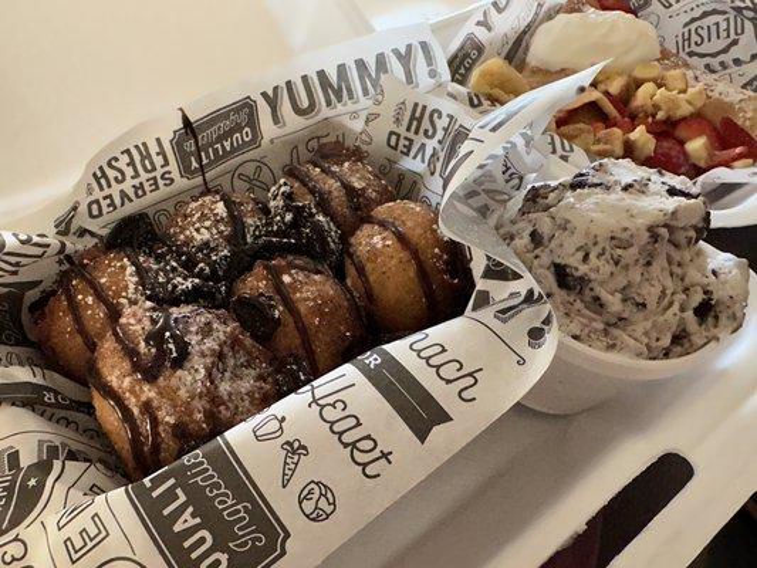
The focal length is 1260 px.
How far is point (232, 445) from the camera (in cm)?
36.5
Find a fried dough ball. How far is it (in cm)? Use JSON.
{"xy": [178, 382], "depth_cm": 39.5}
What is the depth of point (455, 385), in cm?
38.2
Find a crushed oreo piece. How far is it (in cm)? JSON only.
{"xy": [132, 233], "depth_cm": 46.2}
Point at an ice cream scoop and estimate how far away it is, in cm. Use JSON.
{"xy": [629, 260], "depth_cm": 41.1}
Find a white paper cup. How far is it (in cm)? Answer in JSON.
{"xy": [611, 372], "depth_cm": 41.4}
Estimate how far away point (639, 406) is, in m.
0.437
